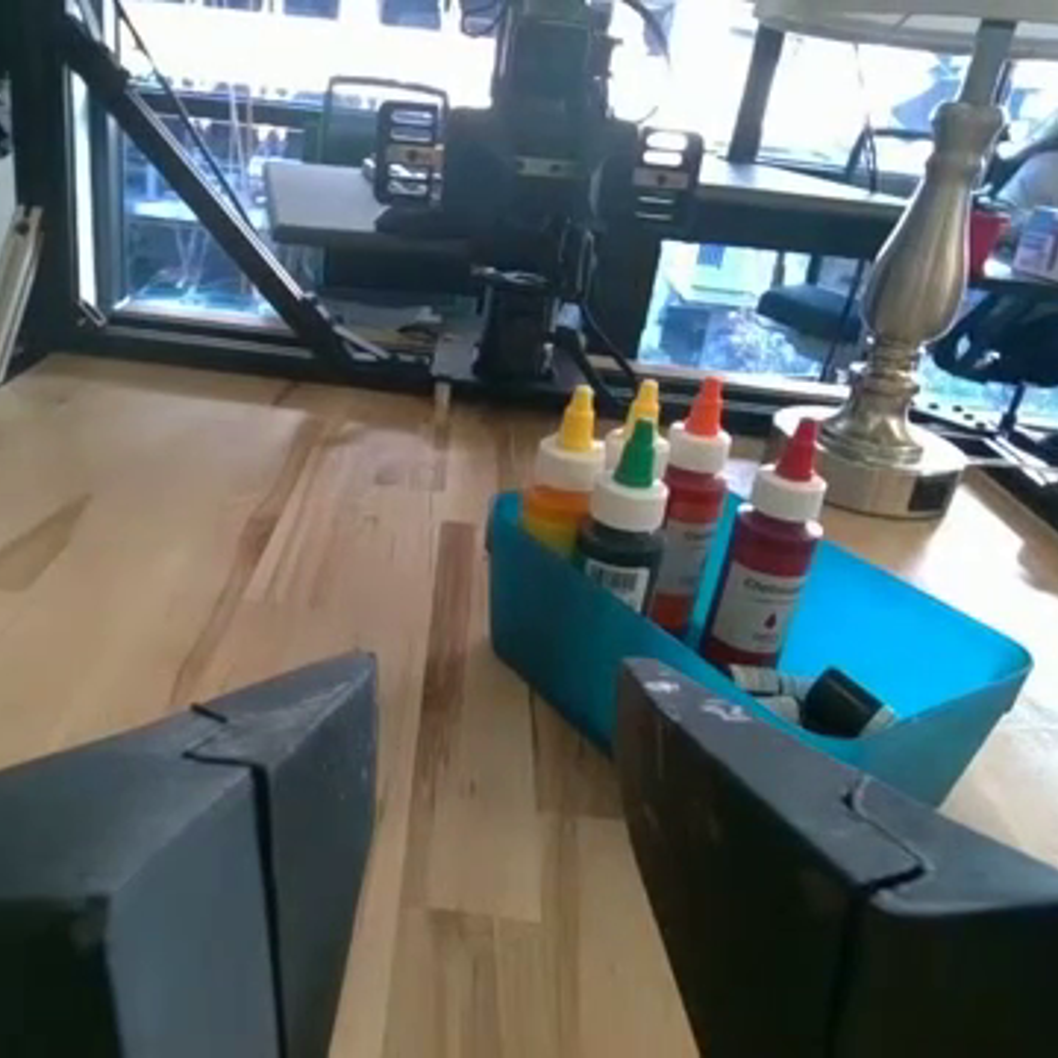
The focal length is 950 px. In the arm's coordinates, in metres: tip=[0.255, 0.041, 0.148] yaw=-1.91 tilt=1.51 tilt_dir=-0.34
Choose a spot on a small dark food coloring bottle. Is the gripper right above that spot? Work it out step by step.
Small dark food coloring bottle: at (618, 542)
Going straight down, the gripper lands: below the picture
Error right in the picture ≈ 0.068 m
Error up in the picture ≈ 0.230 m
Picture right, in the arm's axes = (cos(yaw), sin(yaw)) = (cos(-1.91), sin(-1.91)) = (-0.333, -0.943)
Picture up, in the arm's axes = (-sin(yaw), cos(yaw)) = (0.943, -0.333)
Move = error right × picture right + error up × picture up = 0.068 × (-0.333, -0.943) + 0.230 × (0.943, -0.333) = (0.194, -0.141) m
New position = tip + move = (0.255, 0.041) + (0.194, -0.141) = (0.449, -0.100) m
Distance to move = √(0.194² + (-0.141)²) = 0.240 m
Lined up (within 0.02 m)? 0.240 ≥ 0.02, so no
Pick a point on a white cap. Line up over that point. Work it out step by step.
White cap: at (697, 454)
Going straight down, the gripper lands: below the picture
Error right in the picture ≈ 0.115 m
Error up in the picture ≈ 0.300 m
Picture right, in the arm's axes = (cos(yaw), sin(yaw)) = (cos(-1.91), sin(-1.91)) = (-0.333, -0.943)
Picture up, in the arm's axes = (-sin(yaw), cos(yaw)) = (0.943, -0.333)
Move = error right × picture right + error up × picture up = 0.115 × (-0.333, -0.943) + 0.300 × (0.943, -0.333) = (0.245, -0.208) m
New position = tip + move = (0.255, 0.041) + (0.245, -0.208) = (0.500, -0.167) m
Distance to move = √(0.245² + (-0.208)²) = 0.321 m
Lined up already (within 0.02 m)? 0.321 ≥ 0.02, so no
